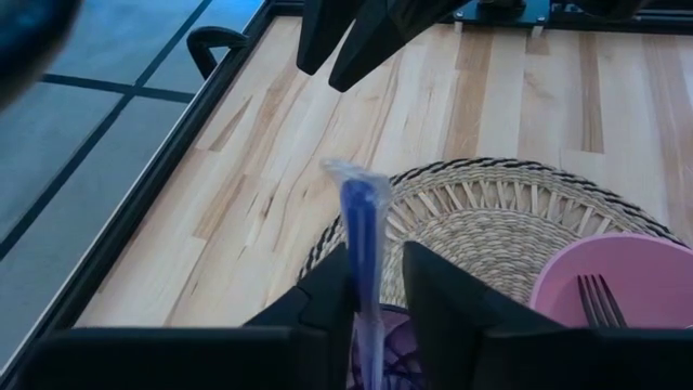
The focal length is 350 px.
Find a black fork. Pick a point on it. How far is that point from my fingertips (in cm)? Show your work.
Where the fingertips would meet: pixel (381, 259), depth ≈ 11.0 cm
Black fork: pixel (596, 298), depth ≈ 27.7 cm
Forward = object depth − fingertip depth = 27.7 − 11.0 = 16.7 cm
Right of the fingertips ≈ 18.7 cm
Down from the fingertips ≈ 6.1 cm
Total distance = √(forward² + right² + down²) = √(16.7² + 18.7² + 6.1²) = 25.8 cm
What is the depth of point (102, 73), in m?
2.193
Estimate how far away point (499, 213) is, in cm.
35.8
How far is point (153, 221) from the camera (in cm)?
42.0
